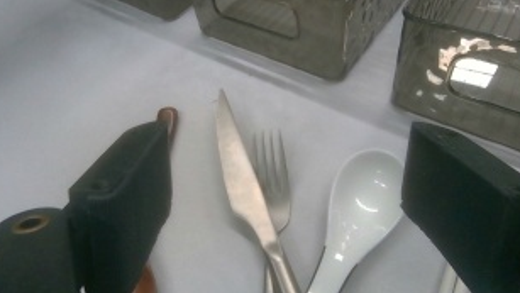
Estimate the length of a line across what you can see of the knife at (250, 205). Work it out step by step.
Actual span ≈ 1.9 cm
Edges: (234, 212), (264, 200)
Span in the image = √((264 − 234)² + (212 − 200)²) = 32 px
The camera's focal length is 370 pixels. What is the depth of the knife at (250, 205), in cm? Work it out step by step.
Depth = focal length × actual span / span in the image = 370 × 1.9 / 32 = 22.0 cm
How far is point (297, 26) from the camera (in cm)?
27.0
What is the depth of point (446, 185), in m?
0.08
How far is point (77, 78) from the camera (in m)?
0.34
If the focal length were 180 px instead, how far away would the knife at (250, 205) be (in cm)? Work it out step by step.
Depth = focal length × actual span / span in the image = 180 × 1.9 / 32 = 10.7 cm
